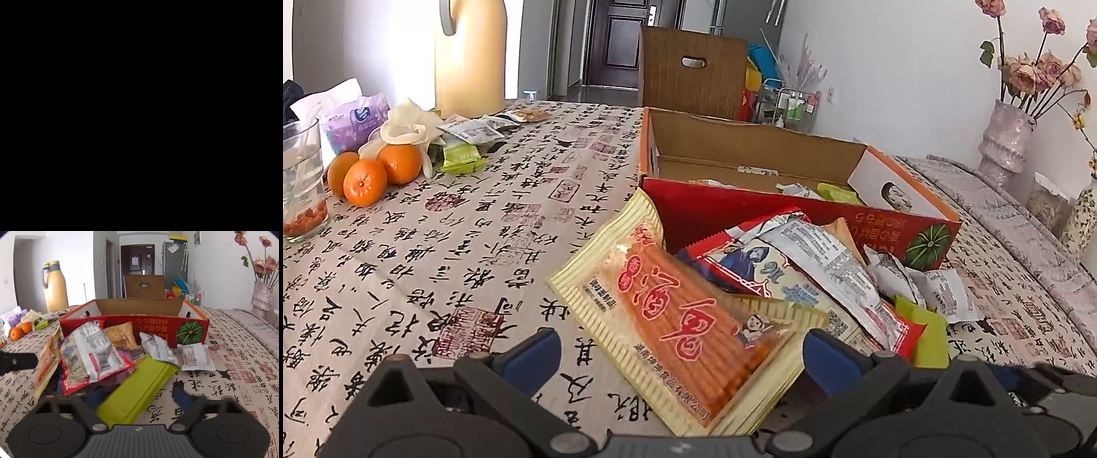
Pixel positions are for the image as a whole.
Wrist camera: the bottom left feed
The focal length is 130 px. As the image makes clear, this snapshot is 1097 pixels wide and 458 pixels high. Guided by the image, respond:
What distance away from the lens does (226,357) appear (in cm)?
25.0

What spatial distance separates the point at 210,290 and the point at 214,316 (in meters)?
1.264

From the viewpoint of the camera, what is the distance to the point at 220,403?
0.225ft

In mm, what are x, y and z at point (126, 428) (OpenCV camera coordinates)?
(-6, 38, 52)

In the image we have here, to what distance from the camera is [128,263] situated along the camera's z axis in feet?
13.655

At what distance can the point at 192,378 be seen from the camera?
0.657 ft

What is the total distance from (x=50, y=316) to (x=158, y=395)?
0.548m

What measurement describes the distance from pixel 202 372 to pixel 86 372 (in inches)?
7.23

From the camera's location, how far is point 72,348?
176mm

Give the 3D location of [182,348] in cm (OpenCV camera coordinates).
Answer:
(8.0, 0.7, 24.4)

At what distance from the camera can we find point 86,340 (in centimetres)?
18.1

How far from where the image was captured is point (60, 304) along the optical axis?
25.06 inches

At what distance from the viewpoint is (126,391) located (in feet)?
0.424

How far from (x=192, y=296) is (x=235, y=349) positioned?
1.797 m

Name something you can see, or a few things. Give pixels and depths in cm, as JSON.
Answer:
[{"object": "lime green packet", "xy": [139, 385], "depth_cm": 13.6}, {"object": "red cardboard box", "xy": [157, 327], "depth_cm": 25.9}, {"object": "red-and-white packet", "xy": [92, 356], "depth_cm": 15.9}, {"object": "tan packet", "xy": [121, 336], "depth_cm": 23.7}]

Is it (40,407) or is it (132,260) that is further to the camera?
(132,260)

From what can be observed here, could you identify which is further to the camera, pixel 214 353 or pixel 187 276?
pixel 187 276

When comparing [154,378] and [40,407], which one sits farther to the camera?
[154,378]
